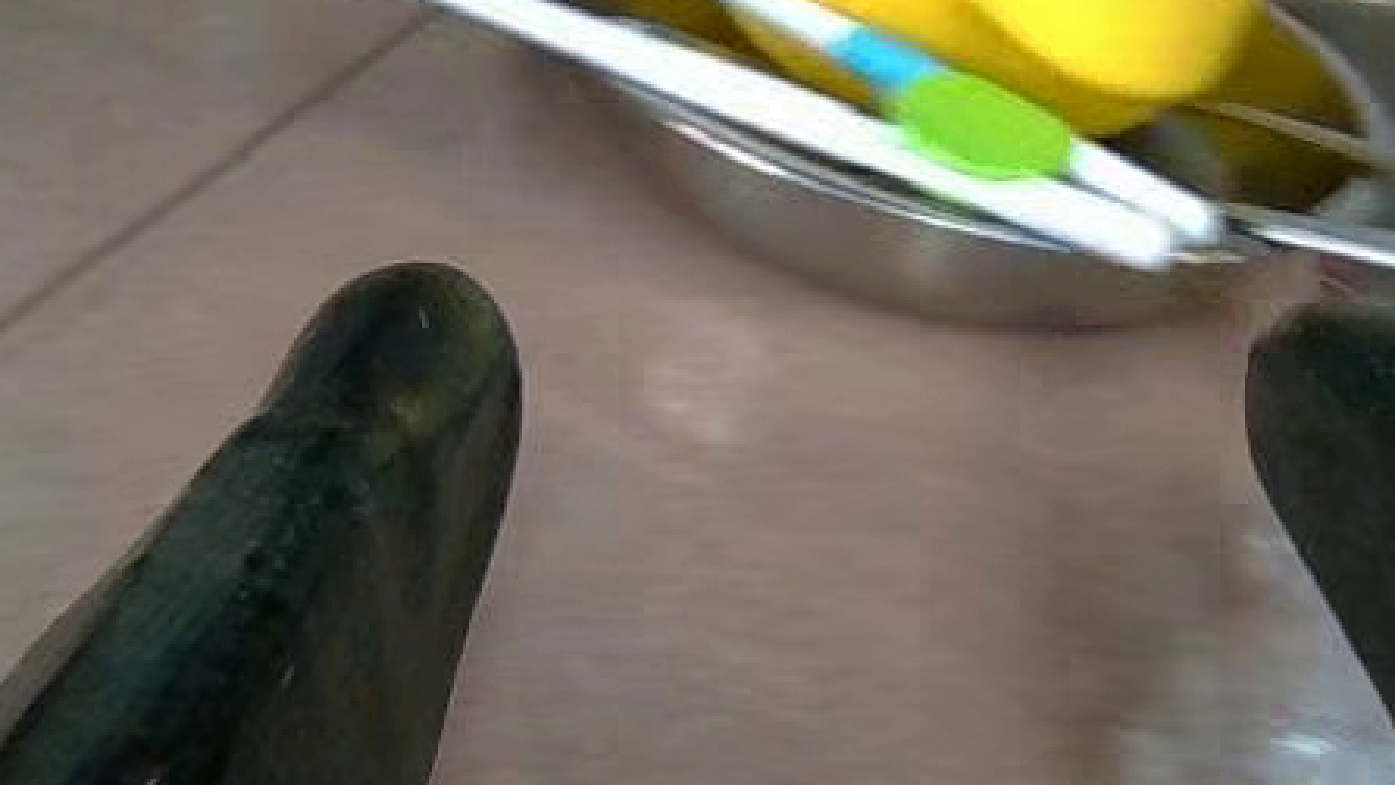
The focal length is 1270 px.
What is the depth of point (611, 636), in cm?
14.1
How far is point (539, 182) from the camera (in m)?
0.210
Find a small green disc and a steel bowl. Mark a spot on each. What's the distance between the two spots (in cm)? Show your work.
Small green disc: pixel (977, 129), depth ≈ 18.0 cm
Steel bowl: pixel (814, 217), depth ≈ 18.7 cm
Offset across the image ≈ 2.6 cm
Depth offset = 18.7 - 18.0 = 0.7 cm
Distance = sqrt(offset across the image^2 + depth offset^2) = sqrt(2.6^2 + 0.7^2) = 2.7 cm
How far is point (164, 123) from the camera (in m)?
0.202
